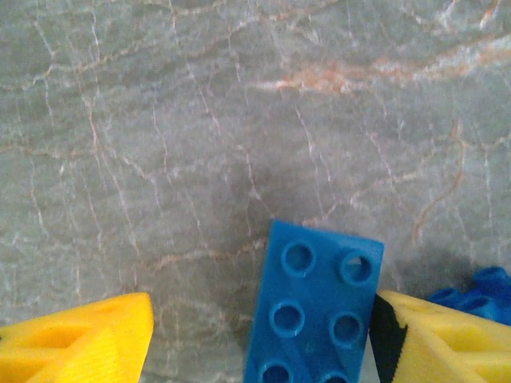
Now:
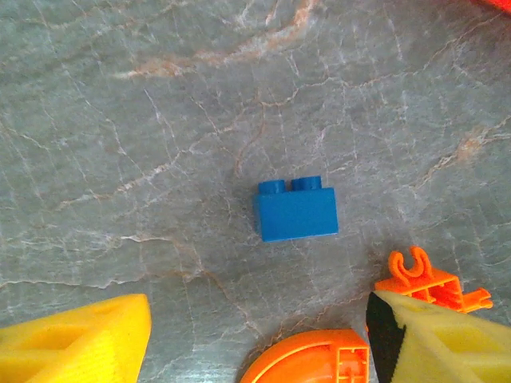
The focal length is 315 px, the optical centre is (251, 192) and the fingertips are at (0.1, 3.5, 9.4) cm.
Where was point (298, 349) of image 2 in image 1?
out of view
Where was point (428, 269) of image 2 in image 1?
out of view
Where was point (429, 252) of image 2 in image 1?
out of view
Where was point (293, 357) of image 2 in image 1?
out of view
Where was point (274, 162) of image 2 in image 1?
[471, 232]
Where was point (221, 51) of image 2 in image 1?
[410, 62]
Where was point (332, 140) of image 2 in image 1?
out of view
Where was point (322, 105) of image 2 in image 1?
out of view
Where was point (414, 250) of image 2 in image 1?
out of view
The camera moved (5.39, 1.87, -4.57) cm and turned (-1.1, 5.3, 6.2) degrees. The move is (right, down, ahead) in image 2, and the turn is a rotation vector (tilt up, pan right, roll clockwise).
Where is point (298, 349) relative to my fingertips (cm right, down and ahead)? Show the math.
Same point in image 1: out of view, so can't triangulate
Estimated depth ≈ 14.6 cm
Right of the camera = (x - centre x) × depth / focal length = (298 - 251) × 14.6 / 315 = 2.2 cm
Down from the camera = (y - centre y) × depth / focal length = (349 - 192) × 14.6 / 315 = 7.3 cm
From the fingertips = (right, down, depth) - fingertips = (2.2, 7.3, 14.6) - (0.1, 3.5, 9.4) = (2.1, 3.8, 5.2) cm
If I closed now, would that point be between the fingertips? no
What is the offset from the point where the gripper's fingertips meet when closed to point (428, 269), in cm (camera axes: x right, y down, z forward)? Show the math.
Same point in image 1: out of view, so can't triangulate
Estimated depth ≈ 14.6 cm
Right of the camera = (x - centre x) × depth / focal length = (428 - 251) × 14.6 / 315 = 8.2 cm
Down from the camera = (y - centre y) × depth / focal length = (269 - 192) × 14.6 / 315 = 3.6 cm
From the fingertips = (right, down, depth) - fingertips = (8.2, 3.6, 14.6) - (0.1, 3.5, 9.4) = (8.1, 0.1, 5.2) cm
If I closed now, would that point be between the fingertips? no
